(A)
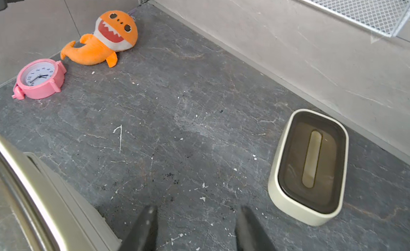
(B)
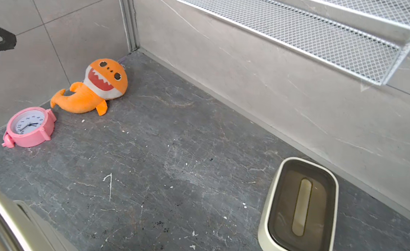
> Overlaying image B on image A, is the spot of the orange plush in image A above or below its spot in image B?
Above
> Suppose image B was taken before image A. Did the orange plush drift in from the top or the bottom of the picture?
The bottom
